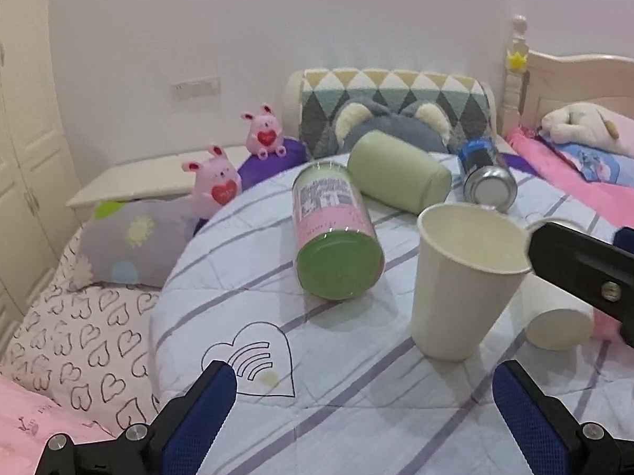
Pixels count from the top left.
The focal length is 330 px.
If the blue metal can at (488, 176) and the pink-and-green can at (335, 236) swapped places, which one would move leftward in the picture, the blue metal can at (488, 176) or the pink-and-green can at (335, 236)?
The blue metal can

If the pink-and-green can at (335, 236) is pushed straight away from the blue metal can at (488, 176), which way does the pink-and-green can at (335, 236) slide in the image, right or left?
Left

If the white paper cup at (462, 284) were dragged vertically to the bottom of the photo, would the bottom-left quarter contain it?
No

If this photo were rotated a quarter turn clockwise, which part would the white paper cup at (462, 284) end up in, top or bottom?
Bottom

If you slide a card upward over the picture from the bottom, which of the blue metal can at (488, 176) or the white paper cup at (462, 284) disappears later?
The blue metal can

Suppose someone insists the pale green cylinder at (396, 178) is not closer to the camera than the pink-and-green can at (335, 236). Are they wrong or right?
Right

